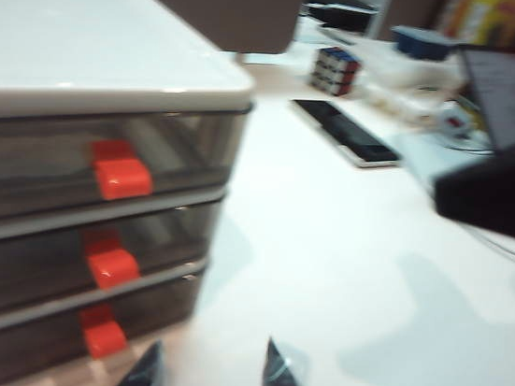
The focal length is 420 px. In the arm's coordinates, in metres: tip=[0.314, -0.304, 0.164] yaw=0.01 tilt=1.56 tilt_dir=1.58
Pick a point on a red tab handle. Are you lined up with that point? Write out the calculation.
Red tab handle: pixel (111, 265)
Going straight down, the gripper lands: below the picture
Error right in the picture ~ -0.044 m
Error up in the picture ~ 0.080 m
Picture right, in the arm's axes = (cos(yaw), sin(yaw)) = (cos(0.01), sin(0.01)) = (1.000, 0.010)
Picture up, in the arm's axes = (-sin(yaw), cos(yaw)) = (-0.010, 1.000)
Move = error right * picture right + error up * picture up = -0.044 * (1.000, 0.010) + 0.080 * (-0.010, 1.000) = (-0.045, 0.080) m
New position = tip + move = (0.314, -0.304) + (-0.045, 0.080) = (0.269, -0.224) m
Length of the move = sqrt((-0.045)**2 + 0.080**2) = 0.092 m
Lined up (within 0.02 m)? 0.092 >= 0.02, so no
